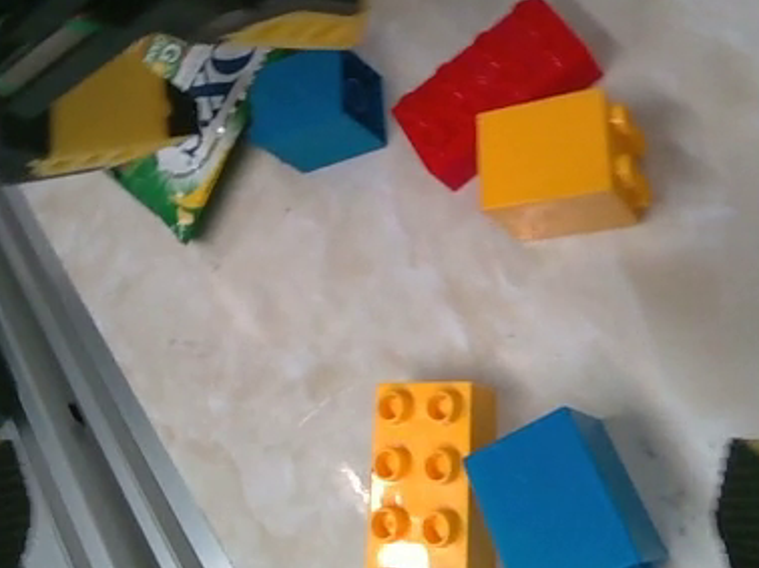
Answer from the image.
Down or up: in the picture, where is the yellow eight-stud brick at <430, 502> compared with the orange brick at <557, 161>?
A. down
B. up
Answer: A
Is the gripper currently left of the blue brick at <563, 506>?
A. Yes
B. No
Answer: A
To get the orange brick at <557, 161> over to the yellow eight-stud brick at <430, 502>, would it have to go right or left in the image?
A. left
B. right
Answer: A
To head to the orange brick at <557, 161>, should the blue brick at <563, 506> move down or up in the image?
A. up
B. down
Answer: A
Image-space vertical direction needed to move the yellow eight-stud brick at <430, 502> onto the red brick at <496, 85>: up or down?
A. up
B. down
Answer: A
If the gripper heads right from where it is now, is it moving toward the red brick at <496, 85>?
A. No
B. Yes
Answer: B
